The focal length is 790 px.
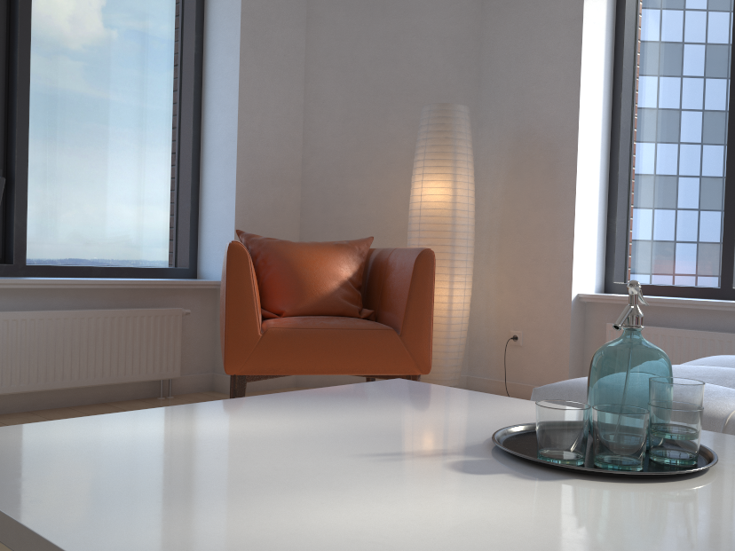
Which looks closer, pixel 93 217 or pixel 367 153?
pixel 93 217

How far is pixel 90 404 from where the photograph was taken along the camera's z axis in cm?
378

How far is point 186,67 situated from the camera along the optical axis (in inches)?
174

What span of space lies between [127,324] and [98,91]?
1248 mm

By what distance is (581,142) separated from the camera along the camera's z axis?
407 cm

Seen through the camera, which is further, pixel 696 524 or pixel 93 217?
pixel 93 217

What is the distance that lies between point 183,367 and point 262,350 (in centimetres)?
116

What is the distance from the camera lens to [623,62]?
4241 mm

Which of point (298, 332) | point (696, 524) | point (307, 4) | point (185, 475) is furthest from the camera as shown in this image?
point (307, 4)

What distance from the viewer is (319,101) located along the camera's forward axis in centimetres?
449

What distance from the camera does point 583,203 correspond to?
13.5ft

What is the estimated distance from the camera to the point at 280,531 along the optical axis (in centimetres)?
80

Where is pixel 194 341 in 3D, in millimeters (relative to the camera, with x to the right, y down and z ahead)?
(-919, 350, 4198)

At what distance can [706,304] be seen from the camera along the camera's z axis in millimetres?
3630

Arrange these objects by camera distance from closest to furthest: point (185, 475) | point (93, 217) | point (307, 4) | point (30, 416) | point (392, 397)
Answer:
point (185, 475), point (392, 397), point (30, 416), point (93, 217), point (307, 4)

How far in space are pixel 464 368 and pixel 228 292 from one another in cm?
184

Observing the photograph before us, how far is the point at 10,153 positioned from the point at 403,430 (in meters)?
3.11

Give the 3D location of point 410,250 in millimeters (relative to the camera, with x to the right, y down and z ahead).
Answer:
(189, -109, 3448)

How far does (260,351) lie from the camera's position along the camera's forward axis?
10.3ft

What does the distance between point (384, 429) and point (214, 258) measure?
10.3 ft

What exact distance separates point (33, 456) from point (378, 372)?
7.44ft

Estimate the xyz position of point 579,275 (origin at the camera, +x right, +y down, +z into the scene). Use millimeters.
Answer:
(1106, 0, 4100)
